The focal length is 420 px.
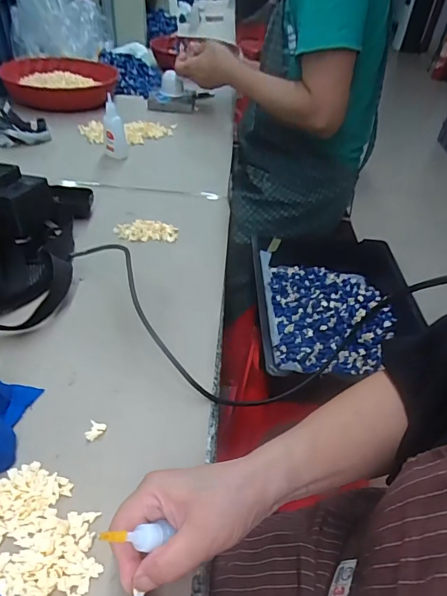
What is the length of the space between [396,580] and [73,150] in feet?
2.92

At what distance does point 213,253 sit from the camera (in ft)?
2.03

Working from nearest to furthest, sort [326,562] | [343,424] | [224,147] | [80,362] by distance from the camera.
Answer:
[343,424] < [326,562] < [80,362] < [224,147]

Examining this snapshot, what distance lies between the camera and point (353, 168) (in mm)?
1061

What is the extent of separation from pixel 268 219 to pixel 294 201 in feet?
0.23

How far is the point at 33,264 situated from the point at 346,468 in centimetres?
44.8

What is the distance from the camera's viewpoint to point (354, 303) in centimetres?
84.5

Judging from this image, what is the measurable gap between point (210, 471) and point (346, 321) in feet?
2.04

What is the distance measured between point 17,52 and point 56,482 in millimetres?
1245

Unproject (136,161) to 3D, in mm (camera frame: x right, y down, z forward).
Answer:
(-161, -227, 858)

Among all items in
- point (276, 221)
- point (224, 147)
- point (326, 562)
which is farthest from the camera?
point (276, 221)

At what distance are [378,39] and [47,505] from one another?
39.21 inches

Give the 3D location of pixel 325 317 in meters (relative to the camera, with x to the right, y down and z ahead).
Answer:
(0.199, 0.052, 0.827)

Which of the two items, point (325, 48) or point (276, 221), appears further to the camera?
point (276, 221)

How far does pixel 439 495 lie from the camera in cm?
20.9

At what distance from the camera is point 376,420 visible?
30.9 centimetres

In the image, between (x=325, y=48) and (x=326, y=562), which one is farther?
(x=325, y=48)

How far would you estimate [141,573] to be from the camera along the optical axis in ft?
0.70

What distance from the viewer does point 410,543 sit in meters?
0.21

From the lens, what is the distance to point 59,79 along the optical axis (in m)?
1.10

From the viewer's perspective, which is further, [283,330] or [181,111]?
[181,111]

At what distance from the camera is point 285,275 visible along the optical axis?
0.99 meters

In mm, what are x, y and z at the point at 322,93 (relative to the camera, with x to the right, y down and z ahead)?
(183, -350, 904)
